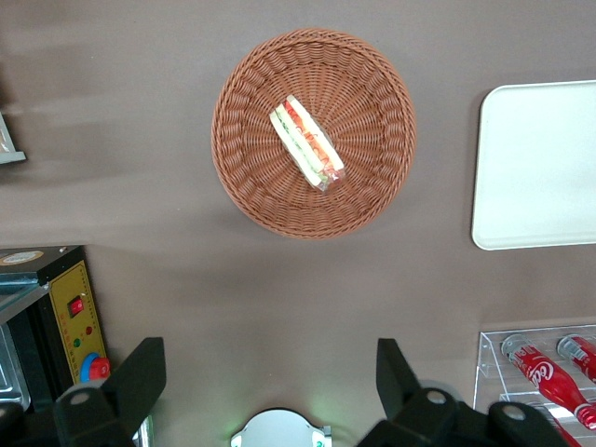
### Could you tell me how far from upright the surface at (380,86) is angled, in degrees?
27°.

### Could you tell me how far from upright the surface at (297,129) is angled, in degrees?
44°.

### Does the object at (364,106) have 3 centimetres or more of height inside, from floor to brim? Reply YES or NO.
YES.

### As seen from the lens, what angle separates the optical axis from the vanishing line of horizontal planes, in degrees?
75°.

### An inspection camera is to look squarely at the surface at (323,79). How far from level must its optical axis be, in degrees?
88°.

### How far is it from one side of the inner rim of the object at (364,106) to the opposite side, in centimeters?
27 centimetres.

